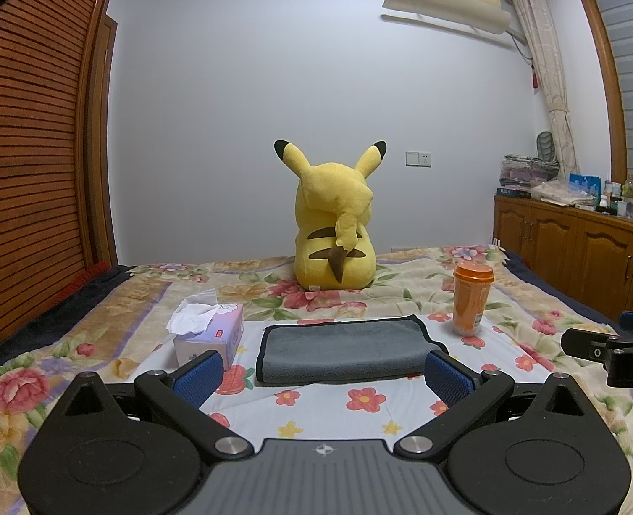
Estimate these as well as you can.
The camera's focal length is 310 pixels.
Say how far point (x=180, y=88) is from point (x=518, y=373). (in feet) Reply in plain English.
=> 6.7 feet
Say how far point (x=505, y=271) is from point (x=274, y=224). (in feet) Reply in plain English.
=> 4.2 feet
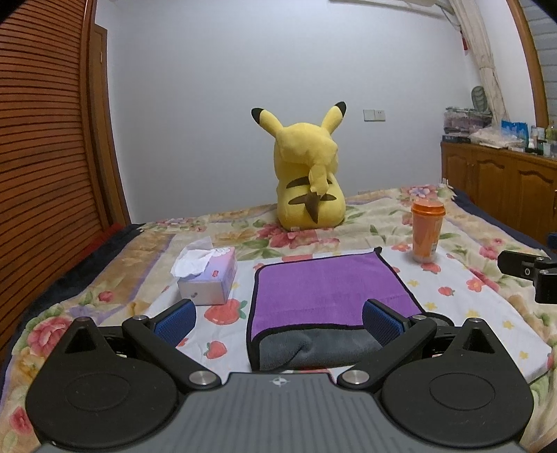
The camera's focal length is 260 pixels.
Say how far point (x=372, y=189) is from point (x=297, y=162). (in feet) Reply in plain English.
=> 4.1 feet
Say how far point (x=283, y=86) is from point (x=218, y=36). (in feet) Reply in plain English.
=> 2.1 feet
